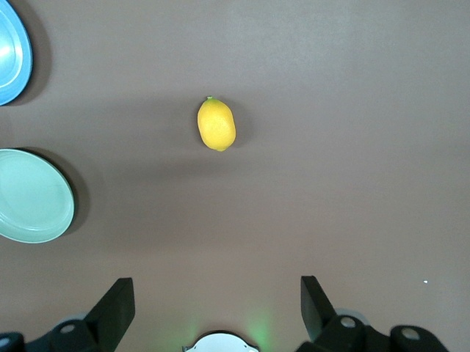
Moving the mint-green plate at (x=37, y=196) toward the lemon: is that a move to the left or to the right in this view? right
Is the lemon slimmer than 100 millimeters? Yes or no? Yes.
Compared with the blue plate at (x=15, y=45), is the lemon further right or left in the photo? right
